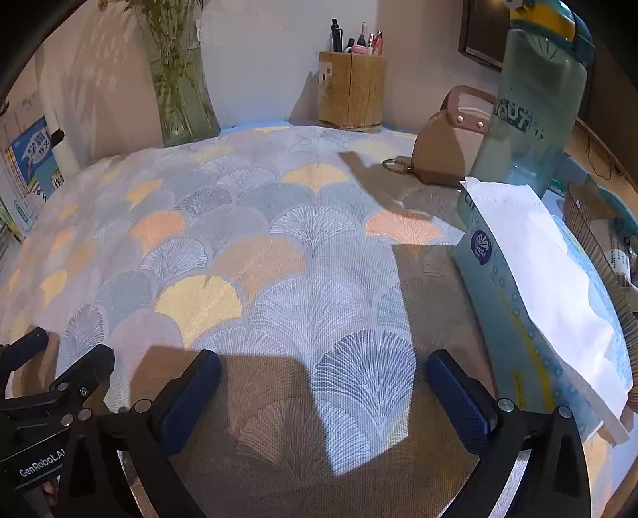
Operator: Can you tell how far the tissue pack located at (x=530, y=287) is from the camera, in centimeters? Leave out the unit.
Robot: 6.6
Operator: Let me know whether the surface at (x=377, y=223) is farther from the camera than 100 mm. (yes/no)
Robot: yes
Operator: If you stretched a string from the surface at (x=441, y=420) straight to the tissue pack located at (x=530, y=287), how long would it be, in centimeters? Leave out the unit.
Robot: 6.9
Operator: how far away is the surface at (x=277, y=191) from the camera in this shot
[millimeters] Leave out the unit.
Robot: 188
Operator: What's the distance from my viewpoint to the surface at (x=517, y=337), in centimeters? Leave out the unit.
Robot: 8.0
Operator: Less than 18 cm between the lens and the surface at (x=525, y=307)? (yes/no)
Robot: yes
